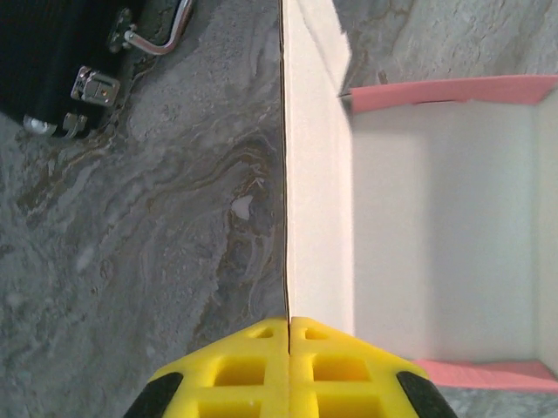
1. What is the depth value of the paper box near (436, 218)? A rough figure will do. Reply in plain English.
The camera is 10 inches from the paper box near (436, 218).
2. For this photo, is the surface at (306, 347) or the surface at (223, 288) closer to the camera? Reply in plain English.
Pretty sure it's the surface at (306, 347).
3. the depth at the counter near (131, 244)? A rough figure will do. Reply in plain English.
Maybe 13 inches.
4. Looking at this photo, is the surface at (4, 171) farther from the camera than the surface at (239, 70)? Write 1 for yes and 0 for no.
1
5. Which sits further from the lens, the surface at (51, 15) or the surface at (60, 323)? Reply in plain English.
The surface at (60, 323), I'd say.
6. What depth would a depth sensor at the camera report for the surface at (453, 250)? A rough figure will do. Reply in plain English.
Roughly 10 inches from the viewpoint.
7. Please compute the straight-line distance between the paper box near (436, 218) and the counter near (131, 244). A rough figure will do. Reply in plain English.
Roughly 11 inches.
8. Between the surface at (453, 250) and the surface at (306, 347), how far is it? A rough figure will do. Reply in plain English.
About 8 inches apart.
